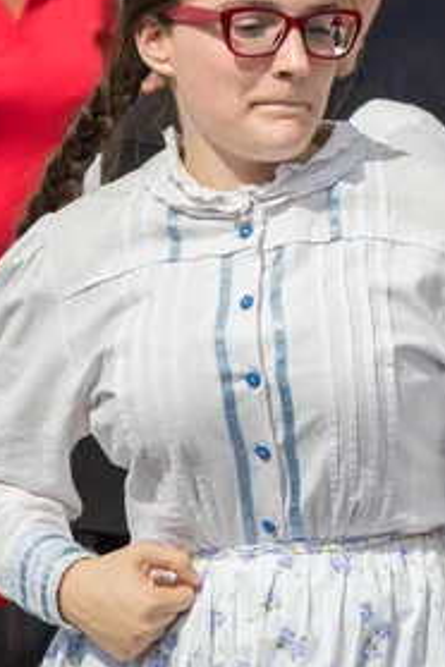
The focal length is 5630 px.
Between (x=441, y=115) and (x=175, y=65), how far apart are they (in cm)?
265

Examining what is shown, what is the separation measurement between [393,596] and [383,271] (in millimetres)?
394

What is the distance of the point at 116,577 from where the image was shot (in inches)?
267

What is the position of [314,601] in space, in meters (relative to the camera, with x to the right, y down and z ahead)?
(0.11, 0.32, 6.75)

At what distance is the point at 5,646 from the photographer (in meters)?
10.3

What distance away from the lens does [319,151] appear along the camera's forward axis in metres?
6.95

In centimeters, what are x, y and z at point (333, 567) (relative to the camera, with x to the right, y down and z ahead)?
(13, 28, 678)

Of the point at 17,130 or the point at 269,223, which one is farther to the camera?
the point at 17,130

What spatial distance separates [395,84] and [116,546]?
1171 mm

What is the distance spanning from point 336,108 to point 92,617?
5.50 ft

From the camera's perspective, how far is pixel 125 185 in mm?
7102

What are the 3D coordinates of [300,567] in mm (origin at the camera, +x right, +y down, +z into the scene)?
(94, 283, 6787)

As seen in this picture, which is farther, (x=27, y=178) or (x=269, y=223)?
(x=27, y=178)

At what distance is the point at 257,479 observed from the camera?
6769 millimetres

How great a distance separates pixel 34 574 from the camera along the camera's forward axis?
22.7ft

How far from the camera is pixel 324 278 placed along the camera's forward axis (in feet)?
22.1

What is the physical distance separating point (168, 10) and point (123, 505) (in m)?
1.18

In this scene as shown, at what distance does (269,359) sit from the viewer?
6.69 metres

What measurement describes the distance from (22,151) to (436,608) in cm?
403

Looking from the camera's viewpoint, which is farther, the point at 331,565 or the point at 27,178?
the point at 27,178

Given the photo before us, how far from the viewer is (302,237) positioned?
6.77 m
